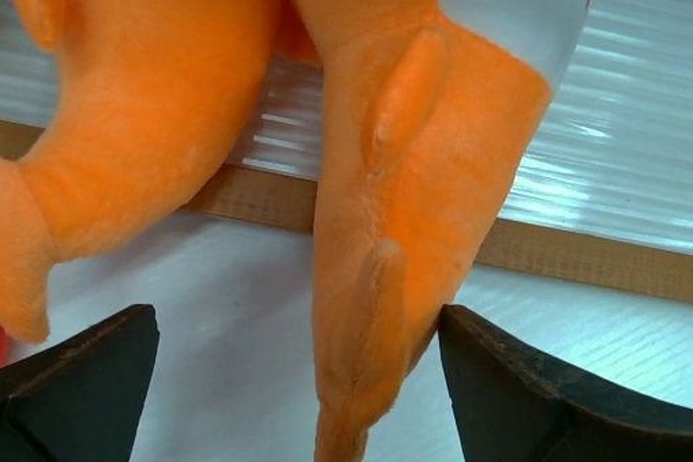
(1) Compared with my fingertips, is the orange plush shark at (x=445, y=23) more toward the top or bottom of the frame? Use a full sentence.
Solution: The orange plush shark at (x=445, y=23) is nearer the top of the frame than the fingertips.
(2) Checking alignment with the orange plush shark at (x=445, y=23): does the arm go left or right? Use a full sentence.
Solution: Relative to the end effector, the orange plush shark at (x=445, y=23) falls on the right.
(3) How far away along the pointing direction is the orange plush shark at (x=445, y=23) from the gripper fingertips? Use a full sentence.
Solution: In the gripper's forward direction, the gap from the tips to the orange plush shark at (x=445, y=23) measures 4.7 cm.
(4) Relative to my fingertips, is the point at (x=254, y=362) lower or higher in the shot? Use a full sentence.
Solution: The point at (x=254, y=362) is lower in the shot.
